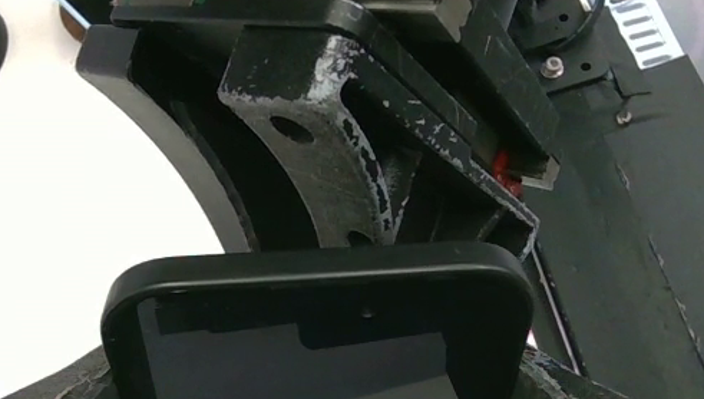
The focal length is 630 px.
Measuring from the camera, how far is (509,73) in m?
0.124

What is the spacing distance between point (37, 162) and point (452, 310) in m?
0.437

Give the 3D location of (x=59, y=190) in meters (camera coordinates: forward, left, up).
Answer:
(0.446, 0.212, 0.007)

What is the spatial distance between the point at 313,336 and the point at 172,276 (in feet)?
0.082

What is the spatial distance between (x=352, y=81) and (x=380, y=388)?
55mm

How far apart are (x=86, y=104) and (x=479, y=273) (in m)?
0.441

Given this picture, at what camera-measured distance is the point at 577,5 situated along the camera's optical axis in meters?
0.430

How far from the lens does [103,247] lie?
0.422 metres

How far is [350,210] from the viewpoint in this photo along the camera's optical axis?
11.4 cm

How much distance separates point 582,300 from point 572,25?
0.185m

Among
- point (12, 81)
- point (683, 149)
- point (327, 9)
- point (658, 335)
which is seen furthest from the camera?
point (12, 81)

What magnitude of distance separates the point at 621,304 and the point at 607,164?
0.089 metres

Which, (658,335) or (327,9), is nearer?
(327,9)

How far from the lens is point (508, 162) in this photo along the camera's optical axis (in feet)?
0.479

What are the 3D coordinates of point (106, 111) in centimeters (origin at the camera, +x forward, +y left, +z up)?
(46.5, 18.3, 6.5)

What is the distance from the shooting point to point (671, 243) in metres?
0.363

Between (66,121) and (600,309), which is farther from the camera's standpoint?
(66,121)

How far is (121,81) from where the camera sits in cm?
12.1

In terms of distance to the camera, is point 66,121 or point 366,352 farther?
point 66,121

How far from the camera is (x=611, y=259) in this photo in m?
0.365

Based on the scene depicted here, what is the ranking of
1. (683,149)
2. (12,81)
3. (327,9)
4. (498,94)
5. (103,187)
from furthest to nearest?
(12,81), (103,187), (683,149), (498,94), (327,9)

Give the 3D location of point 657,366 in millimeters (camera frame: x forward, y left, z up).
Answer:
(337, -167, -92)

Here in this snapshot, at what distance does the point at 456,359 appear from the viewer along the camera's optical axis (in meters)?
0.108
